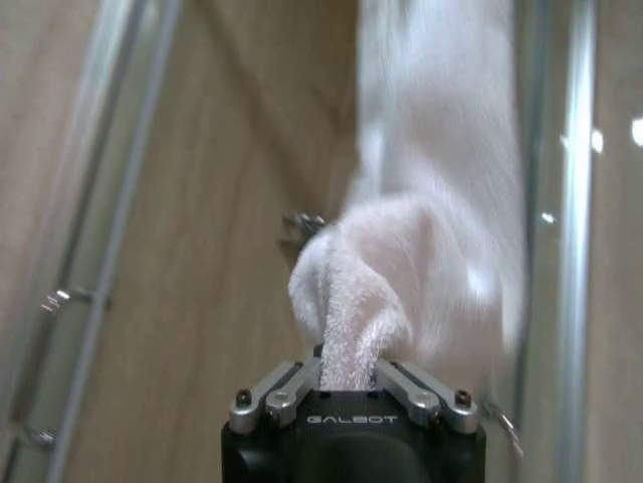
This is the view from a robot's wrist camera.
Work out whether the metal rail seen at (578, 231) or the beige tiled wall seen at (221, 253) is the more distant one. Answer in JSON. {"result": "beige tiled wall"}
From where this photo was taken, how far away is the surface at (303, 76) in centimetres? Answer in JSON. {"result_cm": 114.9}
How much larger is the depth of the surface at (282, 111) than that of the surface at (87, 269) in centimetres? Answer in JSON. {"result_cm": 40.0}
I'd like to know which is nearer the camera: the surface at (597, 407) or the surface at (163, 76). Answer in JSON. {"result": "surface at (597, 407)"}
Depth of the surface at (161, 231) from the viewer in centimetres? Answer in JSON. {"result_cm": 79.5}
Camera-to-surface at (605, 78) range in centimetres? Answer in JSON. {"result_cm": 69.9}
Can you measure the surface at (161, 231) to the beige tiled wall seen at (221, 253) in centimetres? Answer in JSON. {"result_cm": 16.1}
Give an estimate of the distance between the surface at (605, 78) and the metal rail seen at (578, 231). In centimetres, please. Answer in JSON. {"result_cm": 27.2}
